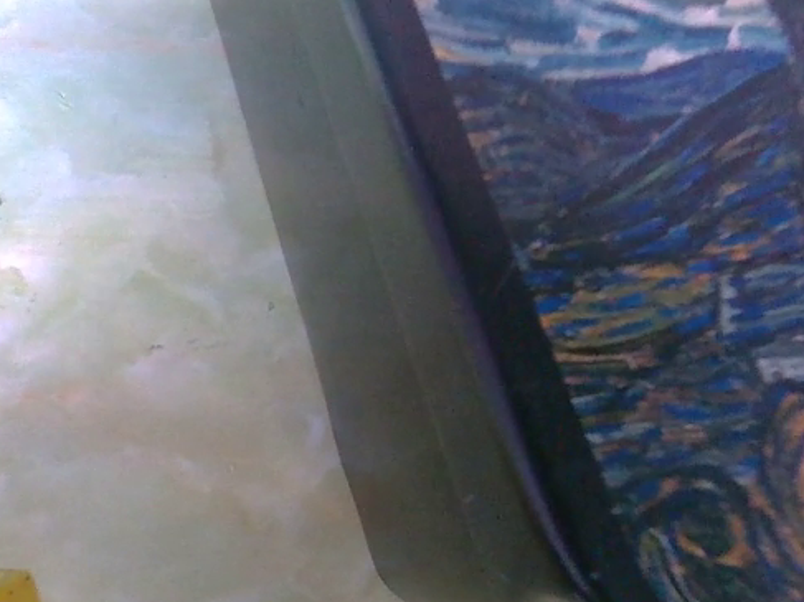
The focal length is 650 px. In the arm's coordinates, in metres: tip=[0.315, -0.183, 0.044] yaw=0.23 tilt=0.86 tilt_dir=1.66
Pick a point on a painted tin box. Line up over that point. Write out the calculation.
Painted tin box: at (647, 330)
Spot straight below the gripper: (334, 569)
Offset right in the picture ≈ 0.014 m
Offset up in the picture ≈ 0.015 m
Picture right, in the arm's axes = (cos(yaw), sin(yaw)) = (cos(0.23), sin(0.23)) = (0.974, 0.228)
Picture up, in the arm's axes = (-sin(yaw), cos(yaw)) = (-0.228, 0.974)
Move = offset right × picture right + offset up × picture up = 0.014 × (0.974, 0.228) + 0.015 × (-0.228, 0.974) = (0.010, 0.018) m
Goal = tip + move = (0.315, -0.183) + (0.010, 0.018) = (0.325, -0.165) m
Distance to move = √(0.010² + 0.018²) = 0.021 m
Lined up already (within 0.02 m)? 0.021 ≥ 0.02, so no
